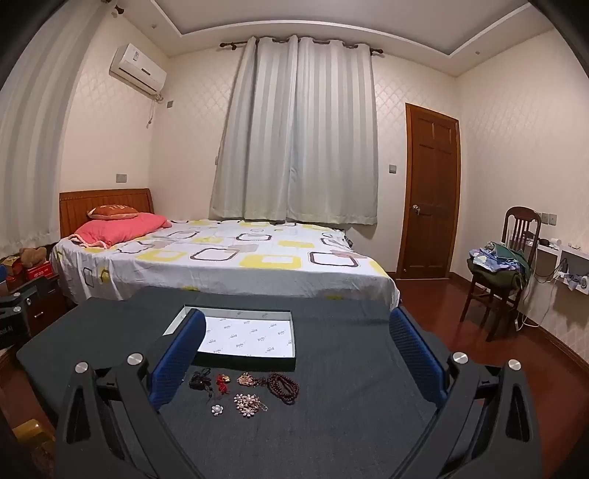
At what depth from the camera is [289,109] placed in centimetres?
193.6

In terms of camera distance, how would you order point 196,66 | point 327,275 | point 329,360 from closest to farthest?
point 329,360
point 327,275
point 196,66

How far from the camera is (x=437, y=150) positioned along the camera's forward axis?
2110 millimetres

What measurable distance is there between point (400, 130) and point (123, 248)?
273.8 cm

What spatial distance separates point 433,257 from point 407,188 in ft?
2.991

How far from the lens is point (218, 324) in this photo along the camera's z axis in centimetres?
58.3

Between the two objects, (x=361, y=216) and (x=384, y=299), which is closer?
(x=384, y=299)

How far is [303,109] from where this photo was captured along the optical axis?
195.2cm

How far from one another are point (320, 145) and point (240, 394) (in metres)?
2.143

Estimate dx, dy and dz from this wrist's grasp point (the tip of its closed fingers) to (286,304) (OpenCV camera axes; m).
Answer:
(-0.040, 0.161, 0.652)

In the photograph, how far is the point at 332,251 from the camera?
1.223 metres

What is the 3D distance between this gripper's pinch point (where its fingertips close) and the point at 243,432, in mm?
310

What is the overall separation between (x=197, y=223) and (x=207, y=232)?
0.570 m

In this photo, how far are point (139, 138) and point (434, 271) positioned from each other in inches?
150.59

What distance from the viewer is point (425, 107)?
1995 millimetres

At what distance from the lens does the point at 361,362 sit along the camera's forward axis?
458mm

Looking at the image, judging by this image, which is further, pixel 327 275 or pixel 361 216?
pixel 361 216

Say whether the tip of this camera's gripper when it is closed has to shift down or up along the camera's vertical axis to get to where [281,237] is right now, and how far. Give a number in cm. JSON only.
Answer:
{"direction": "up", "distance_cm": 10.5}

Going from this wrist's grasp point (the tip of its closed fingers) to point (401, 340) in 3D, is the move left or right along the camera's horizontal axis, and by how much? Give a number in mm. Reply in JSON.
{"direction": "right", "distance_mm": 52}

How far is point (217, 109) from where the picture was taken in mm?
2019

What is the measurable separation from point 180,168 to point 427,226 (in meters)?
2.883

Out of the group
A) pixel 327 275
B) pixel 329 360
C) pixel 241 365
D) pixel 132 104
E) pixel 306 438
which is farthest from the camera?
pixel 132 104

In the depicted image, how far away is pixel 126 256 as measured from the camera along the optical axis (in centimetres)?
92.2

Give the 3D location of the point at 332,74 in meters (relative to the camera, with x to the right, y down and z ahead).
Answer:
(0.379, -1.858, 1.872)

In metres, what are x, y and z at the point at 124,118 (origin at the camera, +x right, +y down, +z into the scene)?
(-1.751, -1.314, 1.480)

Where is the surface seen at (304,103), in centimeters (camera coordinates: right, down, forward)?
(6.7, -145.1, 193.8)

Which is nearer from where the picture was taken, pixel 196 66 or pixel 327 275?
pixel 327 275
